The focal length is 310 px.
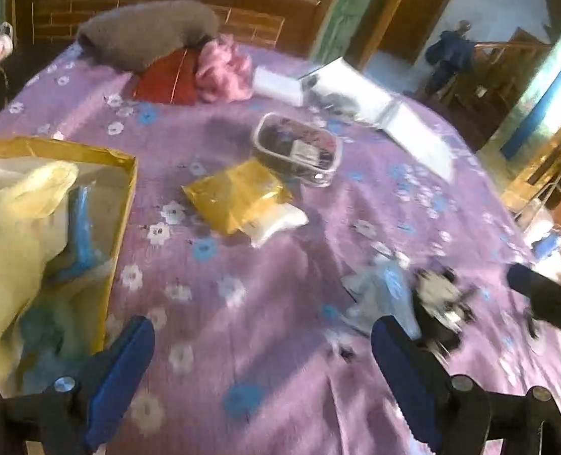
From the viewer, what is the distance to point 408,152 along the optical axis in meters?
0.495

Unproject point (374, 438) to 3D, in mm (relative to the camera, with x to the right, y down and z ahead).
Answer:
(76, 164, 193)

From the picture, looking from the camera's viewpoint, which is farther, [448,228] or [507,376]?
[448,228]

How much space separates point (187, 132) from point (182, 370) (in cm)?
25.4

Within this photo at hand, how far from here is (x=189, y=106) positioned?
359mm

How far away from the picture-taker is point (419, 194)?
0.424 metres

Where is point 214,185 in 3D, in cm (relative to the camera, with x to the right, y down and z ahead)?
(-5.8, -3.7, 26.5)

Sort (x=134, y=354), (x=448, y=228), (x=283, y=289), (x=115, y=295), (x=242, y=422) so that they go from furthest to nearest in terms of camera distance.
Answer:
1. (x=448, y=228)
2. (x=283, y=289)
3. (x=115, y=295)
4. (x=242, y=422)
5. (x=134, y=354)

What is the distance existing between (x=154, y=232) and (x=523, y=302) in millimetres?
521

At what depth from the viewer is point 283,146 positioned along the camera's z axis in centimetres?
32.9

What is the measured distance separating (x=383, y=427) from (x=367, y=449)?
2.3 centimetres

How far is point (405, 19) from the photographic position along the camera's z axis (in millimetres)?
3449

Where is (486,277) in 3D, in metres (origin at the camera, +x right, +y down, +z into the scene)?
(0.292, 0.068, 0.363)

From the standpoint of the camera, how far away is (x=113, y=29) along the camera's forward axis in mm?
331

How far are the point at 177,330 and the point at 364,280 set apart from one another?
17.3 centimetres

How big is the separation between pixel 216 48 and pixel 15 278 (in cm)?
42.2

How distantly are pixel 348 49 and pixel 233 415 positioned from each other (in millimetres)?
1409

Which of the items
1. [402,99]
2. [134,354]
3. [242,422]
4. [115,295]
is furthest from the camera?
[402,99]

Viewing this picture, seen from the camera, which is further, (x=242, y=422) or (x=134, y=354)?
(x=242, y=422)

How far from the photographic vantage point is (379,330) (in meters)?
0.107

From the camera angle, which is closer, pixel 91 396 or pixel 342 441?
pixel 91 396

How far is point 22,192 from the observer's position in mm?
149

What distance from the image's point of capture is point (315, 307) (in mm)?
251
